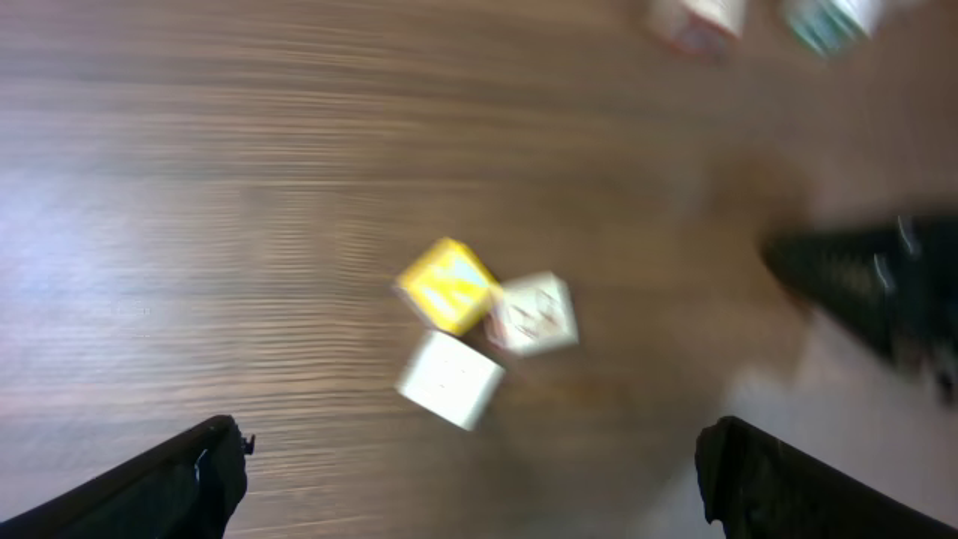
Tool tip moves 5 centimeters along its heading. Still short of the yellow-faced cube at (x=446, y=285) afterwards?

Yes.

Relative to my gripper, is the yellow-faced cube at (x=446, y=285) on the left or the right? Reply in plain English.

Left for the yellow-faced cube at (x=446, y=285).

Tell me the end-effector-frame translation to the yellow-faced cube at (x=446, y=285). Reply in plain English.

You'd move 1.3 centimeters to the left, 2.3 centimeters down and 11.0 centimeters forward.

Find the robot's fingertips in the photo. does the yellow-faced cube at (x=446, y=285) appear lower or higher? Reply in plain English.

The yellow-faced cube at (x=446, y=285) is higher in the photo.

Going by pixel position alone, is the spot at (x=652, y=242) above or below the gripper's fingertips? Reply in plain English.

The spot at (x=652, y=242) appears above the gripper's fingertips in the photo.

